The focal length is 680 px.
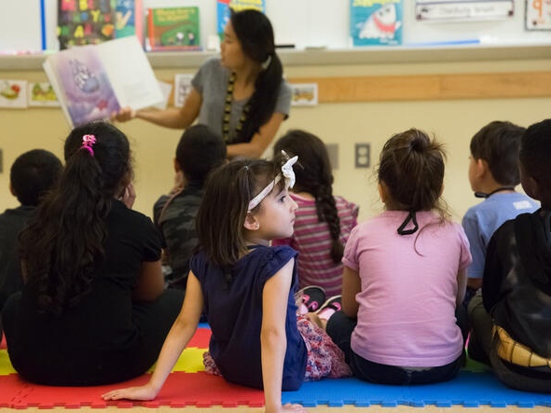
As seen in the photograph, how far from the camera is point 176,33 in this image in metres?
3.86

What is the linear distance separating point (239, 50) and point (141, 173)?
129cm

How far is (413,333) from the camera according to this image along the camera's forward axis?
1.73 metres

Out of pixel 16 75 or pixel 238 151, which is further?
pixel 16 75

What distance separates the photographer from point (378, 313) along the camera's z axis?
175 cm

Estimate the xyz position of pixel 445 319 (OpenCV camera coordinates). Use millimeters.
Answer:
(437, 291, 1753)

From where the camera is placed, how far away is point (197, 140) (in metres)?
2.49

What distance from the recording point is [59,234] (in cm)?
168

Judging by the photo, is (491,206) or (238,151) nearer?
(491,206)

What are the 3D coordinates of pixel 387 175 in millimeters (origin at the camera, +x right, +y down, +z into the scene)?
(297, -82, 1803)

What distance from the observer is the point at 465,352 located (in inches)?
81.7

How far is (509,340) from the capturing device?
171 centimetres

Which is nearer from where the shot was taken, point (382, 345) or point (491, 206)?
point (382, 345)

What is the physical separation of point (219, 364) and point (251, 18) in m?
1.78

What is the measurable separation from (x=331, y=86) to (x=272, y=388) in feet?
8.82

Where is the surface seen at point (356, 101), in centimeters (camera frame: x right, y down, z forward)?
(47, -61, 391)

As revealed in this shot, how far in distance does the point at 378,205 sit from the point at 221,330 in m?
2.27

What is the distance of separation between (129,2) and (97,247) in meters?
2.56

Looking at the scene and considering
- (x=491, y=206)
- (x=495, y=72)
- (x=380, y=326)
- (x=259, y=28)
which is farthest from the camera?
(x=495, y=72)

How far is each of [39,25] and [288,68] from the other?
1.49 m

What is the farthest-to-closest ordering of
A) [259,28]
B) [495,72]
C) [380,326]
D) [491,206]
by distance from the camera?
1. [495,72]
2. [259,28]
3. [491,206]
4. [380,326]

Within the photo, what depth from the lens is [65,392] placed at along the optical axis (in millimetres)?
1743

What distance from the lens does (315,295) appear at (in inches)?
93.0
